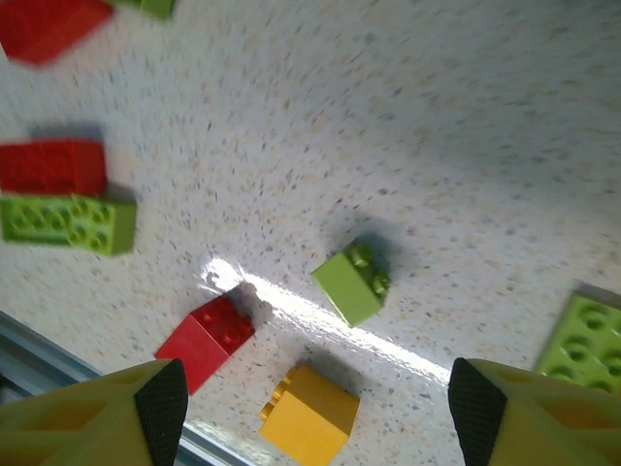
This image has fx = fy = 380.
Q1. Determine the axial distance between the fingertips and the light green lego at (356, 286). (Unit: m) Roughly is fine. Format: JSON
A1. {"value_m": 0.08}

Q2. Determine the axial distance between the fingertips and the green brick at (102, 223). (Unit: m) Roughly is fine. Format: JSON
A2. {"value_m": 0.13}

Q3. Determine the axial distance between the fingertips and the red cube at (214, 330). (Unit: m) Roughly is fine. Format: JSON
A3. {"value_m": 0.09}

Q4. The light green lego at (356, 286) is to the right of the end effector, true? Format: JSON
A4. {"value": true}

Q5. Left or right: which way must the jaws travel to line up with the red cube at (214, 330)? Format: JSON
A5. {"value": "left"}

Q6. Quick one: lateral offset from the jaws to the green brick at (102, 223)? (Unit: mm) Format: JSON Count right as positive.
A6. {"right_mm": -123}

